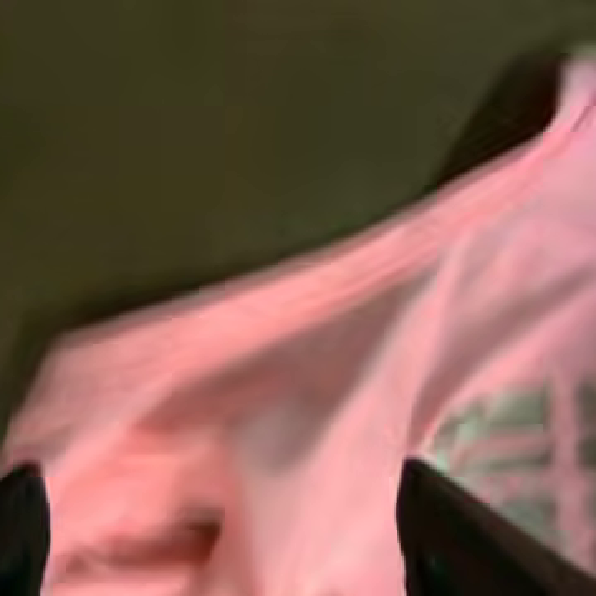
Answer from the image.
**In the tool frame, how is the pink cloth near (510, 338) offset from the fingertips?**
right 12.0 cm; down 4.2 cm; forward 12.5 cm

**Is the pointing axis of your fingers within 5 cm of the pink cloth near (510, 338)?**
no

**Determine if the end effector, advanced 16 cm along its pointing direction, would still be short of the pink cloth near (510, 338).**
no

